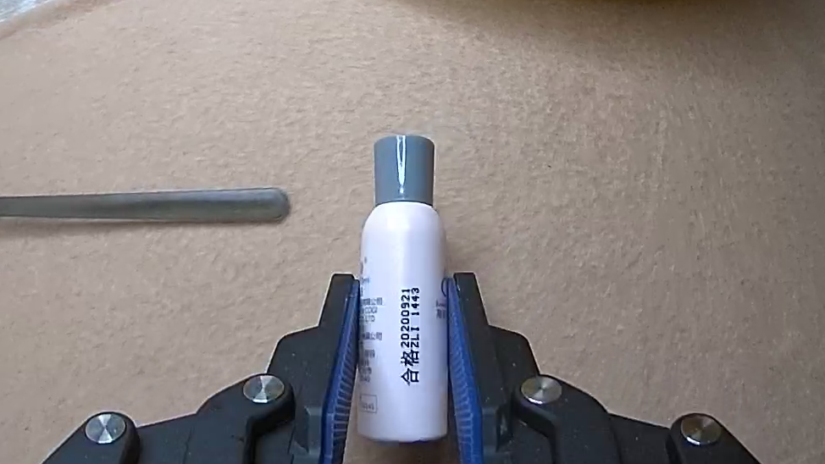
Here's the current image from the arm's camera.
> Suppose each object is pasted where the other one was. Is the metal spoon at [95, 206] now to the left or right of the pale pink bottle at [400, 227]?
Right
> Name the side of the pale pink bottle at [400, 227] where the metal spoon at [95, 206] is, left or right.
Left
